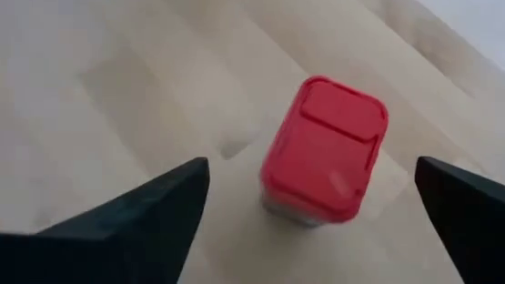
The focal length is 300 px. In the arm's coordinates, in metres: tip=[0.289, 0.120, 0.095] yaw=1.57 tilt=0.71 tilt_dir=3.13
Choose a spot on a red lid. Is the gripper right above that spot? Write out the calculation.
Red lid: at (320, 160)
Spot straight below the gripper: (313, 184)
Offset right in the image ~ 0.004 m
Offset up in the image ~ 0.011 m
Image right, in the arm's axes = (cos(yaw), sin(yaw)) = (cos(1.57), sin(1.57)) = (0.001, 1.000)
Image up, in the arm's axes = (-sin(yaw), cos(yaw)) = (-1.000, 0.001)
Move = offset right * image right + offset up * image up = 0.004 * (0.001, 1.000) + 0.011 * (-1.000, 0.001) = (-0.011, 0.004) m
Goal = tip + move = (0.289, 0.120) + (-0.011, 0.004) = (0.278, 0.124) m
Length of the move = sqrt((-0.011)**2 + 0.004**2) = 0.012 m
Lined up (within 0.02 m)? 0.012 < 0.02, so yes
